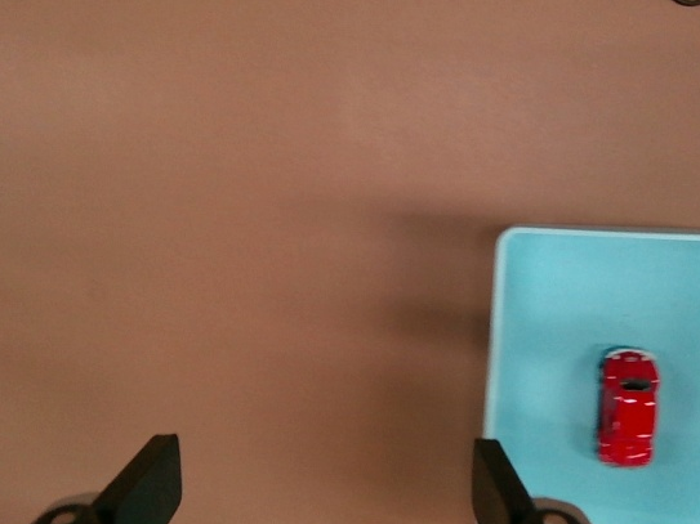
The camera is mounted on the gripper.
Question: Give the depth of the tiny glossy red car relative to the camera.
Answer: Roughly 0.424 m

Question: Estimate the real-world distance between the blue box seen at x=580, y=292 and the tiny glossy red car seen at x=628, y=408.
Answer: Roughly 0.106 m

Question: Determine the length of the tiny glossy red car.
Answer: Roughly 0.105 m

